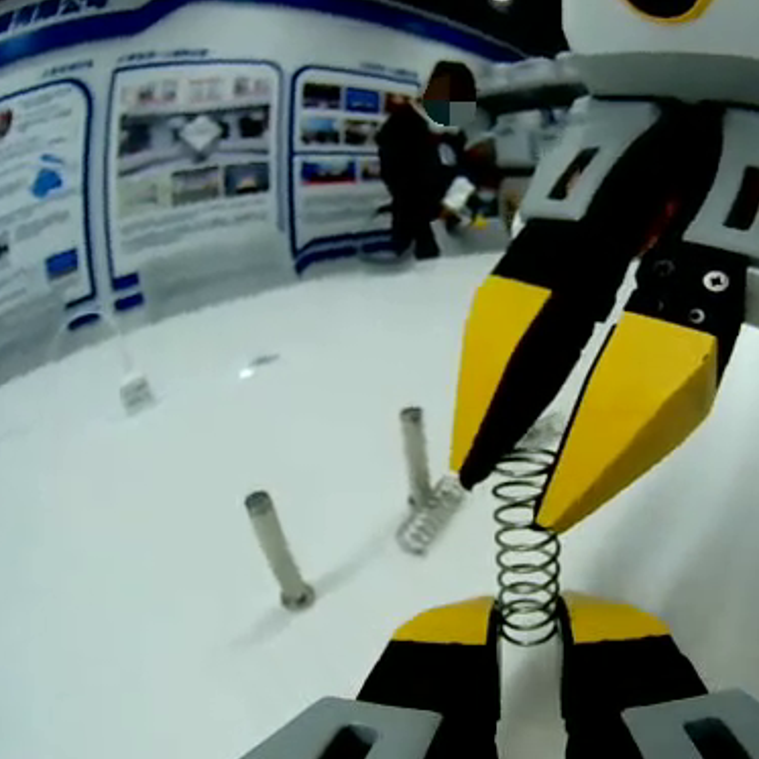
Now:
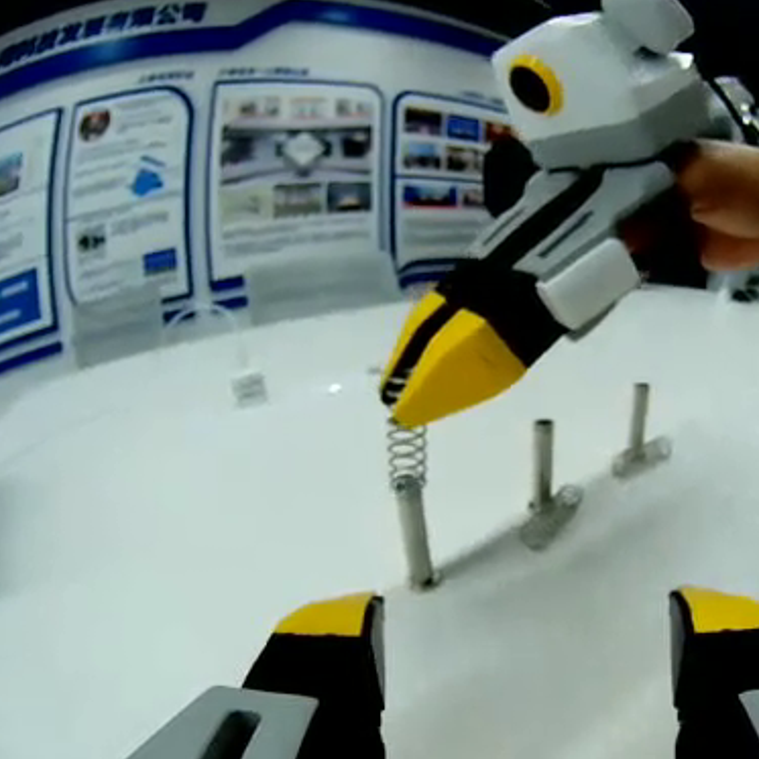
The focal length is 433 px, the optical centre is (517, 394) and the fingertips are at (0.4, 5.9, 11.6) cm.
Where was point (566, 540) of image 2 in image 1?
[449, 540]
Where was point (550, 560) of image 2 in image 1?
[433, 564]
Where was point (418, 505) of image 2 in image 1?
[273, 520]
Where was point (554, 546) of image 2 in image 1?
[437, 548]
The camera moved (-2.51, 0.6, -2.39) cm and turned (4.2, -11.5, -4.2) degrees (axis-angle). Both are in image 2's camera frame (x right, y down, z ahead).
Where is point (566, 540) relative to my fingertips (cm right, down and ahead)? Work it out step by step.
Same point in image 1: (449, 540)
Lens distortion: too large to triangulate
Depth ≈ 23.0 cm
Right of the camera ≈ 2.7 cm
Down from the camera ≈ 8.1 cm
Offset = (right, down, depth) − fingertips = (2.7, 8.1, 23.0) − (0.4, 5.9, 11.6) = (2.3, 2.2, 11.4) cm
Between the fingers? no
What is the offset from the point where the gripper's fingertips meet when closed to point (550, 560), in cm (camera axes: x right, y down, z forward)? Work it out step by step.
Same point in image 1: (433, 564)
Lens distortion: too large to triangulate
Depth ≈ 21.5 cm
Right of the camera ≈ 1.7 cm
Down from the camera ≈ 8.7 cm
Offset = (right, down, depth) − fingertips = (1.7, 8.7, 21.5) − (0.4, 5.9, 11.6) = (1.3, 2.8, 9.9) cm
Between the fingers? no
